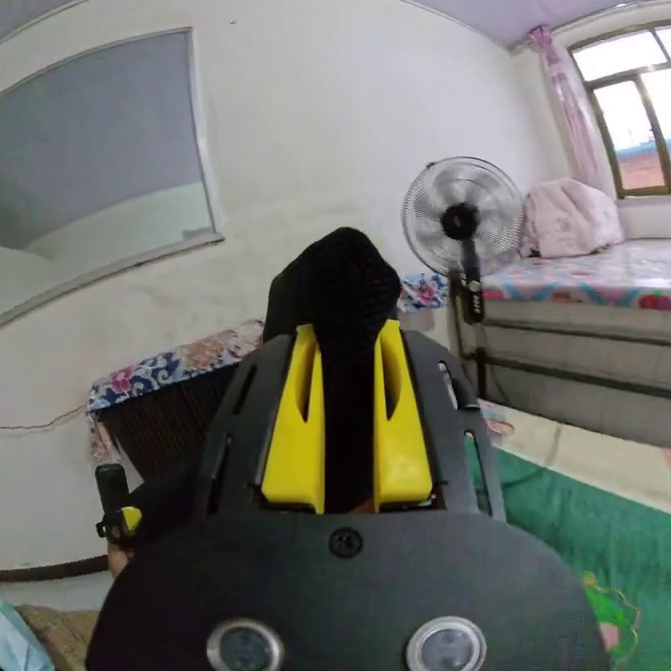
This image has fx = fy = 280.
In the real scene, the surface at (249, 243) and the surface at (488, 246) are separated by 0.998 meters, point to point.
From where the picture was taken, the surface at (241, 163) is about 1.082 meters away.
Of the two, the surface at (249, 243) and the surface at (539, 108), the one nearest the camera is the surface at (249, 243).
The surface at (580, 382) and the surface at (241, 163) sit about 1.918 meters from each other.
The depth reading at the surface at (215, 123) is 0.996 meters.
